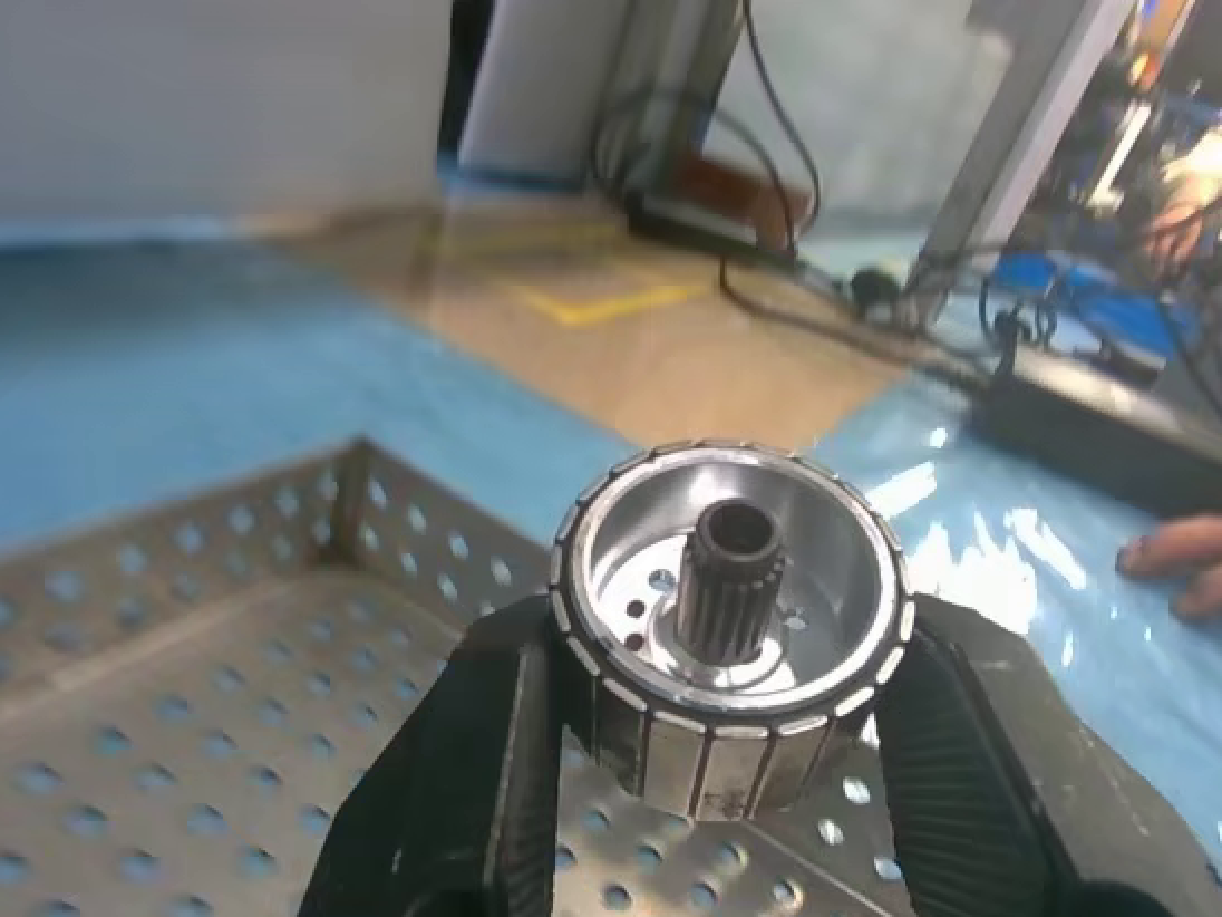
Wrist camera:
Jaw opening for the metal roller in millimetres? ~36 mm.
